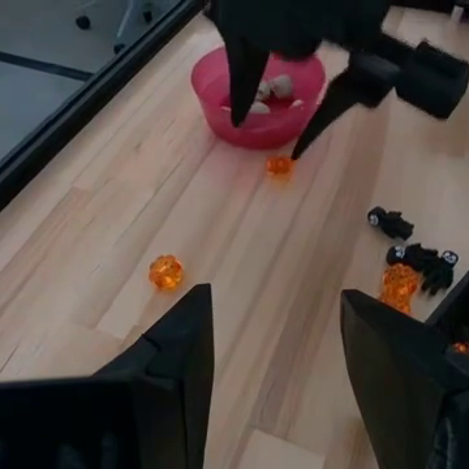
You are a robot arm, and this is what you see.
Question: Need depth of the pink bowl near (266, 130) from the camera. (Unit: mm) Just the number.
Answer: 359

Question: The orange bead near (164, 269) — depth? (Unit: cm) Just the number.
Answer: 28.9

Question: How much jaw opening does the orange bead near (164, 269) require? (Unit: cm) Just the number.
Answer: 2.3

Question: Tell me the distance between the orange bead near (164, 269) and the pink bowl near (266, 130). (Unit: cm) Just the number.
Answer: 15.0

